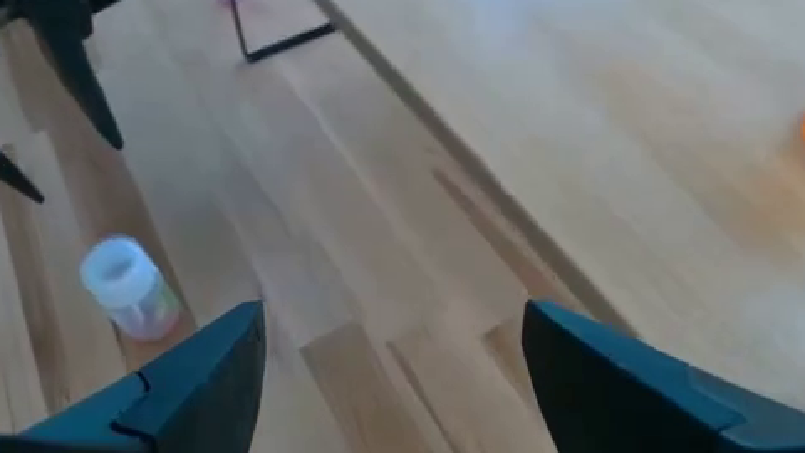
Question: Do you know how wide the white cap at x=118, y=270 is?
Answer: 3.1 centimeters

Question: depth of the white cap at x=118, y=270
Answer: 26.5 centimeters

